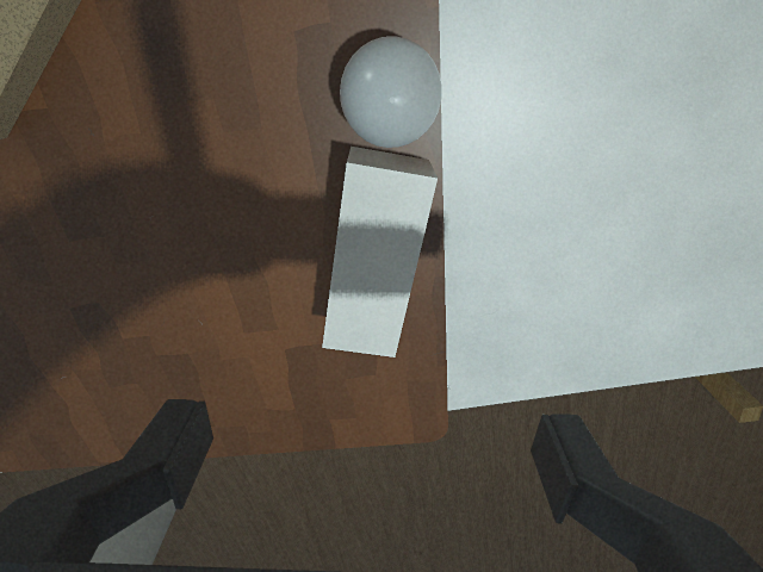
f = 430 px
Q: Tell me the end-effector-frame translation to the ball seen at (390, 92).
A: Right: 0.4 cm, up: 7.5 cm, forward: 9.4 cm.
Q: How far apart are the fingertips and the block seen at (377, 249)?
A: 10.0 cm.
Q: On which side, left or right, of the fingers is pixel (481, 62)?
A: Right.
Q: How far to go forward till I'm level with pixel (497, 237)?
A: 13.8 cm.
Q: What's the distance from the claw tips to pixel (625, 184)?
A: 19.1 cm.
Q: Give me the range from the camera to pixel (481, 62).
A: 19.5 cm.
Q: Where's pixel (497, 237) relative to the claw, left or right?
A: Right.
